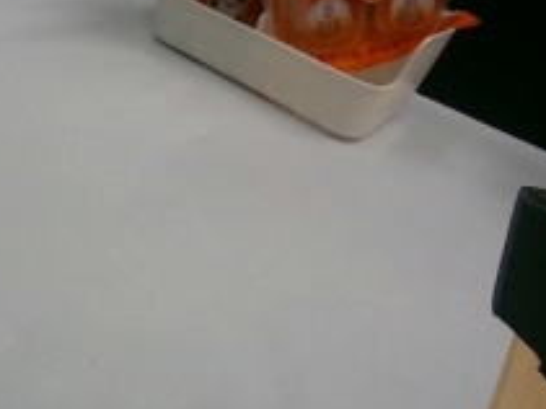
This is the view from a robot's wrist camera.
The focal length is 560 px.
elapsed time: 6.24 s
the depth at the surface at (296, 68) (cm)? Roughly is fine. Reply in plain English.
Answer:
Maybe 44 cm.
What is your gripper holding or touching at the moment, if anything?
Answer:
nothing that can be seen
The surface at (208, 148) or the surface at (32, 169): which one is nearer the camera? Reply in plain English.
Answer:
The surface at (32, 169) is the nearer one.
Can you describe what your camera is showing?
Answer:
A white tray holding orange packaging sits at the far side of a mostly bare white surface, with a dark gripper part at the right edge.
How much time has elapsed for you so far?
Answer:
6.24 s
How far away from the viewer does the tray @ (275, 71) sit (cm)? Roughly is fine. Reply in plain English.
Answer:
It's about 45 cm away.
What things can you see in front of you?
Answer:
white tray, orange packaging, white tabletop, dark gripper part
